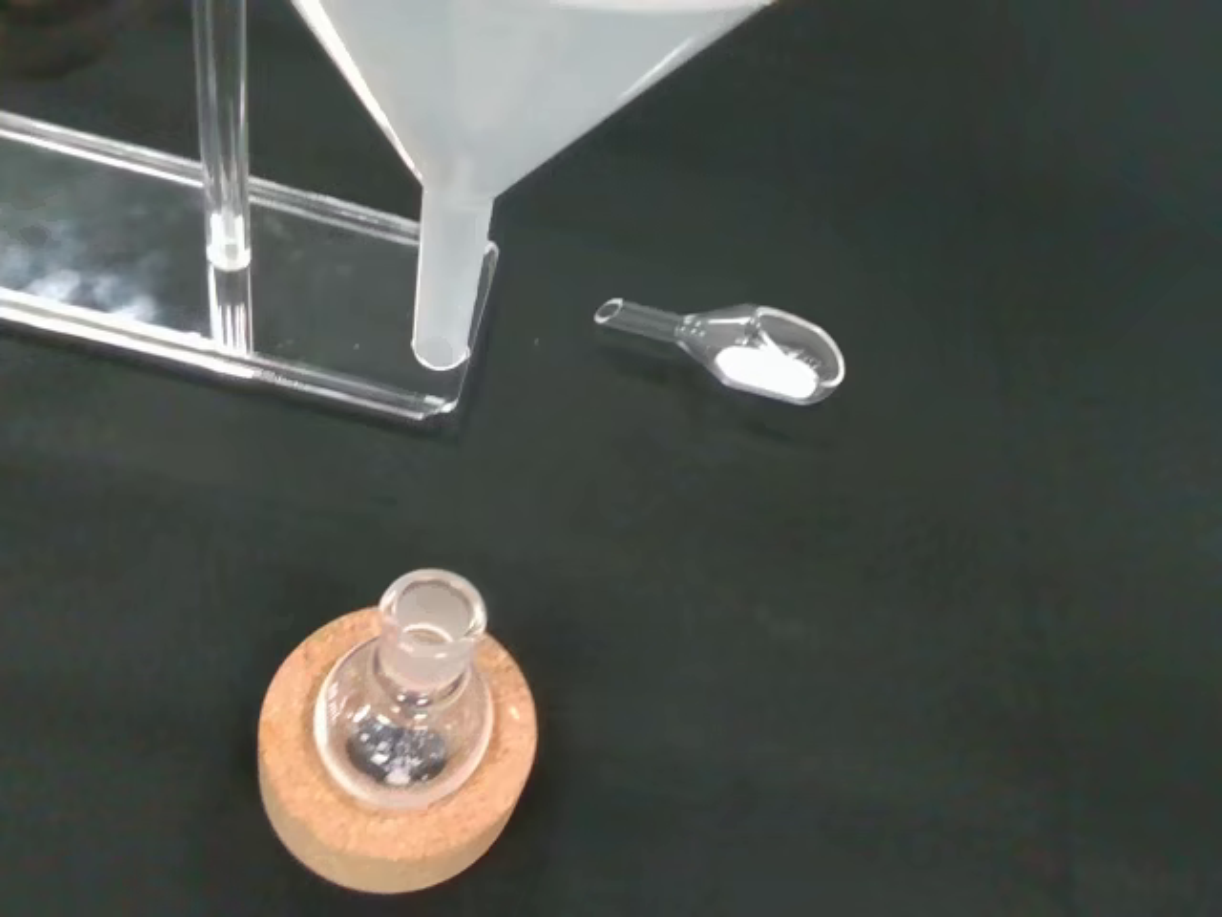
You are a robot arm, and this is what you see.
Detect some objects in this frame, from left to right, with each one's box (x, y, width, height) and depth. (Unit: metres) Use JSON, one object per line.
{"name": "clear acrylic stand", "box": [0, 0, 472, 420], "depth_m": 0.454}
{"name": "clear glass flask", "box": [313, 569, 180, 241], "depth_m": 0.316}

